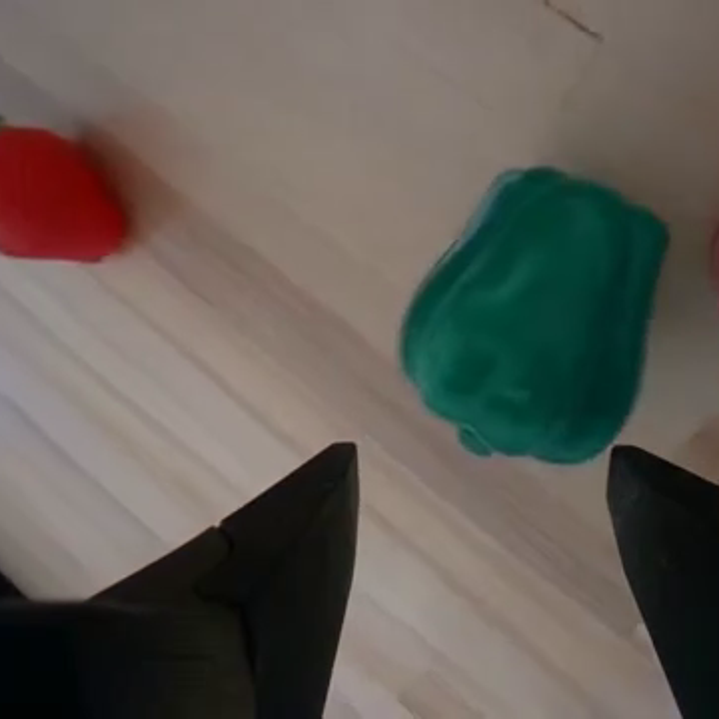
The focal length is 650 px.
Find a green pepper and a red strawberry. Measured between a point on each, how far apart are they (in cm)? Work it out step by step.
Green pepper: at (540, 310), depth ≈ 10.5 cm
Red strawberry: at (42, 194), depth ≈ 18.0 cm
Gap in the image plane ≈ 13.3 cm
Depth gap = 18.0 - 10.5 = 7.5 cm
Total distance = √(gap in the image plane² + depth gap²) = √(13.3² + 7.5²) = 15.3 cm
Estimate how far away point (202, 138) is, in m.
0.172
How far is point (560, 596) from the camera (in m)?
0.175
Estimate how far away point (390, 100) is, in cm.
14.3
